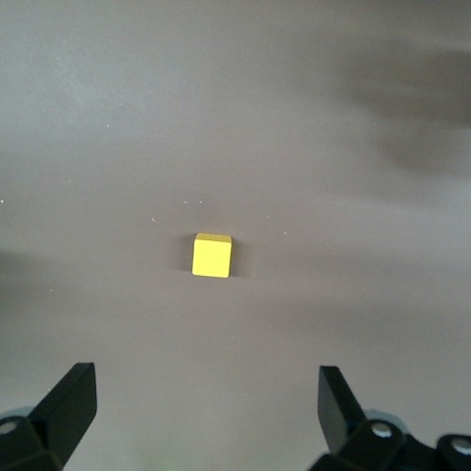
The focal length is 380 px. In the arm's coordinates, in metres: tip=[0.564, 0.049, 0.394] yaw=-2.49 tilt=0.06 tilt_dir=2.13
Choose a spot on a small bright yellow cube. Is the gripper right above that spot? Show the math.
Small bright yellow cube: at (212, 247)
Going straight down, the gripper lands at: (227, 229)
Offset right in the picture ≈ -0.020 m
Offset up in the picture ≈ -0.018 m
Picture right, in the arm's axes = (cos(yaw), sin(yaw)) = (cos(-2.49), sin(-2.49)) = (-0.795, -0.606)
Picture up, in the arm's axes = (-sin(yaw), cos(yaw)) = (0.606, -0.795)
Move = offset right × picture right + offset up × picture up = -0.020 × (-0.795, -0.606) + (-0.018) × (0.606, -0.795) = (0.005, 0.026) m
Goal = tip + move = (0.564, 0.049) + (0.005, 0.026) = (0.569, 0.075) m
Distance to move = √(0.005² + 0.026²) = 0.026 m
Lined up (within 0.02 m)? 0.026 ≥ 0.02, so no
